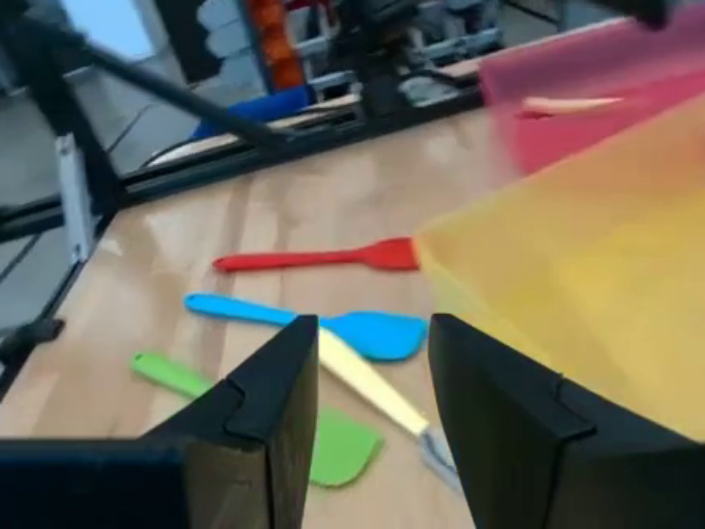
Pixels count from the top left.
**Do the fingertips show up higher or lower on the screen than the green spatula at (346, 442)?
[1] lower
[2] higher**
2

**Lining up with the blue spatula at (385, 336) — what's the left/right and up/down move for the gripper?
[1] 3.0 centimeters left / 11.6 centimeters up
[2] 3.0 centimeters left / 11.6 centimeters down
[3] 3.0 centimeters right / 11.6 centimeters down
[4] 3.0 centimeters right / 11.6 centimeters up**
3

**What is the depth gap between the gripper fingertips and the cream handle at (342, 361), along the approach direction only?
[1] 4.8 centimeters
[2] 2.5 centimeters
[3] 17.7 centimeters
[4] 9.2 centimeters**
3

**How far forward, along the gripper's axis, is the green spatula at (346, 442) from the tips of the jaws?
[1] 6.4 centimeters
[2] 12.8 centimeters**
2

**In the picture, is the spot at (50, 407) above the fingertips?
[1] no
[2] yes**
1

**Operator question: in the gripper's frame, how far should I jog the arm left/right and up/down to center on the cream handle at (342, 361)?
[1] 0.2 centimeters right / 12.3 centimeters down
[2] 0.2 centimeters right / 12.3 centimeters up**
1

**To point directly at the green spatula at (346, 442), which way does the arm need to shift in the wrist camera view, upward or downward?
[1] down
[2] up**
1

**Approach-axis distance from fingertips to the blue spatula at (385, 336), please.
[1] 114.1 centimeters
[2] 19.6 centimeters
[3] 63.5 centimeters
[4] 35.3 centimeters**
2

